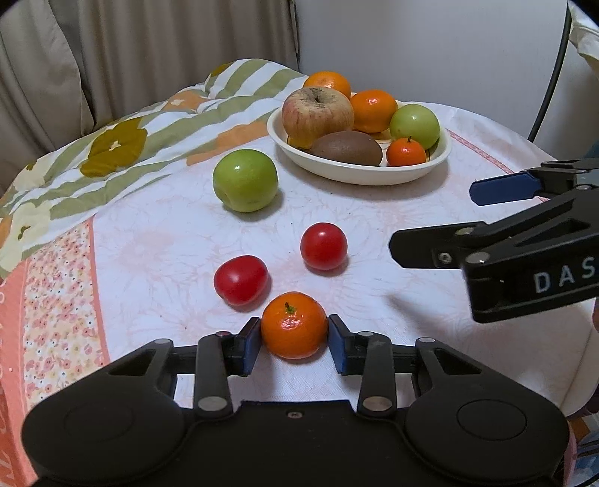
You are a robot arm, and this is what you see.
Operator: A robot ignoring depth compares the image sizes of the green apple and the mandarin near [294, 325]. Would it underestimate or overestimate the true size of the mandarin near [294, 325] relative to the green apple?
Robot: overestimate
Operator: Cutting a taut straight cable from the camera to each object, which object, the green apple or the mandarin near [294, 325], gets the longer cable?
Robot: the green apple
